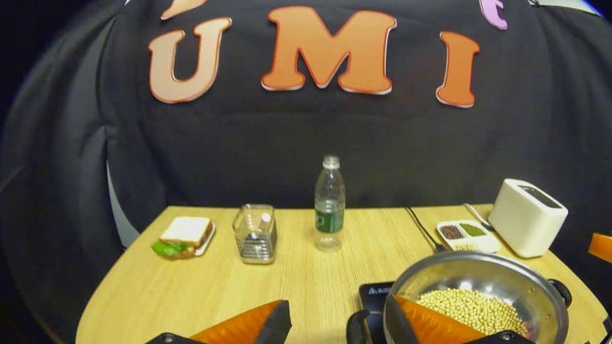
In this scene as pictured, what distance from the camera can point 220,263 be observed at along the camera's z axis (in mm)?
428

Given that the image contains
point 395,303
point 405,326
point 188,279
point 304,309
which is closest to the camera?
point 405,326

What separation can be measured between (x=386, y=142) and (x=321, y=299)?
501mm

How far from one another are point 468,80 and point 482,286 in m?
0.63

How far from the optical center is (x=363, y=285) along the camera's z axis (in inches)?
11.88

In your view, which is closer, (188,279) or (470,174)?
(188,279)

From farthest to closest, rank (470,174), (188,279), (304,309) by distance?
(470,174) > (188,279) > (304,309)

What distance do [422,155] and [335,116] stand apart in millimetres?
293

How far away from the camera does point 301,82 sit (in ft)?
1.95

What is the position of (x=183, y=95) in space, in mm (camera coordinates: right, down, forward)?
(-392, -278, 618)

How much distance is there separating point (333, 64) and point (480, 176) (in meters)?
0.64

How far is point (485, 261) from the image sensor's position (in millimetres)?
221

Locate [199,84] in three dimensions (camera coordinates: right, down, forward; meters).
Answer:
(-0.330, -0.306, 0.601)

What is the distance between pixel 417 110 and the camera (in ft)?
1.91

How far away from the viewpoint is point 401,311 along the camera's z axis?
0.344 feet

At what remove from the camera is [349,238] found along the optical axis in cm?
49.9

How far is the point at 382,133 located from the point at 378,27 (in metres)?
0.36

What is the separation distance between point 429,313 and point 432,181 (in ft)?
2.18

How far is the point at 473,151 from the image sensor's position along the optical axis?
603 mm

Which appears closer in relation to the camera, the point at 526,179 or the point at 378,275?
the point at 378,275

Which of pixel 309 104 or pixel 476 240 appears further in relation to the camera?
pixel 309 104

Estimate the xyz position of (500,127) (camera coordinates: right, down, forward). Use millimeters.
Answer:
(628, -191, 545)

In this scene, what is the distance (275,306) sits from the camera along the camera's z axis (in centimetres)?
12.3
